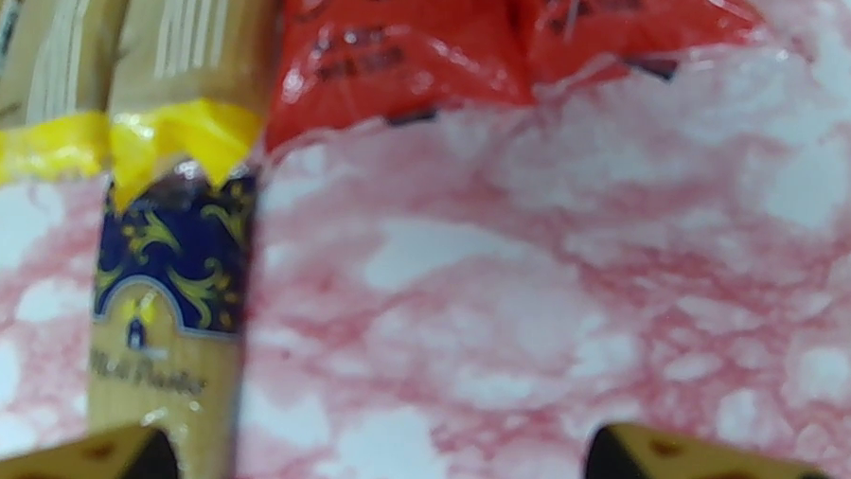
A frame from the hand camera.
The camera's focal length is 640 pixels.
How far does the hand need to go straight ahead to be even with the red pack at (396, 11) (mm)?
111 millimetres.

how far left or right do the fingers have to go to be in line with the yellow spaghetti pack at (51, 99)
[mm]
127 millimetres to the left.

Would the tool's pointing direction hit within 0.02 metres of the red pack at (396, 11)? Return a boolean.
False

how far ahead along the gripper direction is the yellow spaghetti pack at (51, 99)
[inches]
5.7 inches.

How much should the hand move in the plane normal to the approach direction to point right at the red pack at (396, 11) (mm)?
2 millimetres to the right, 43 millimetres up.

